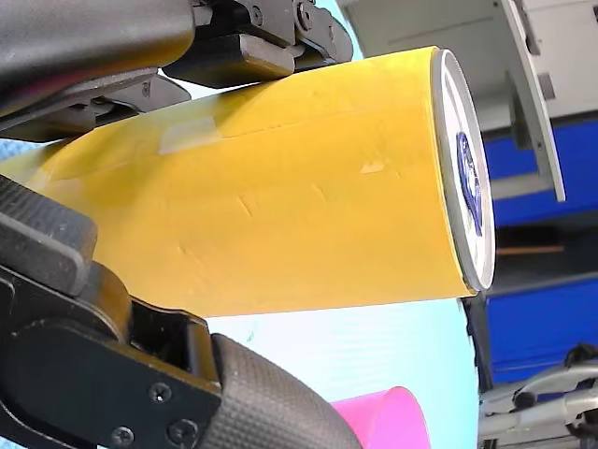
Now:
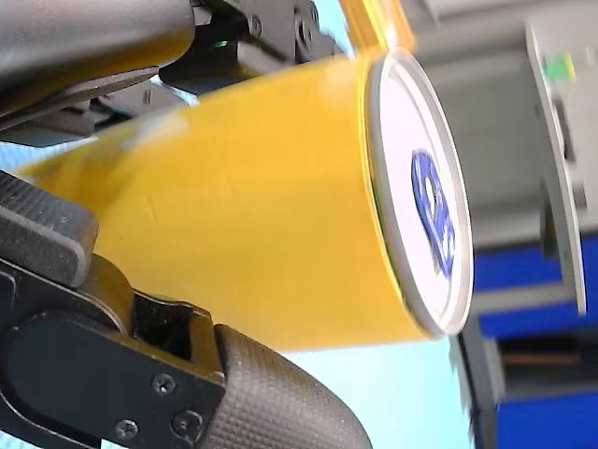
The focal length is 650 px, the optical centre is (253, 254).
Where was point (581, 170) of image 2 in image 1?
[545, 61]
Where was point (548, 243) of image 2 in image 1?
[520, 135]
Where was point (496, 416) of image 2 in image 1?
[486, 310]
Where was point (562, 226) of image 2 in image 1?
[534, 121]
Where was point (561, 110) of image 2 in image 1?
[520, 7]
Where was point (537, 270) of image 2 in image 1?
[512, 161]
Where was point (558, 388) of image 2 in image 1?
[546, 277]
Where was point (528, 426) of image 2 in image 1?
[521, 316]
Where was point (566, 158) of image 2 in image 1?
[530, 52]
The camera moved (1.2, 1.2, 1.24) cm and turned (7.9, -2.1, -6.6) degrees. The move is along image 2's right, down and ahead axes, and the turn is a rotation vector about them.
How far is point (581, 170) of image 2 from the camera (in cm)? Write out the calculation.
Match in image 1: (545, 61)
Lens distortion: too large to triangulate
Estimated depth: about 215.5 cm
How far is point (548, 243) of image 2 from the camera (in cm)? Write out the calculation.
Match in image 1: (520, 135)
Lens distortion: too large to triangulate
Estimated depth: about 177.2 cm
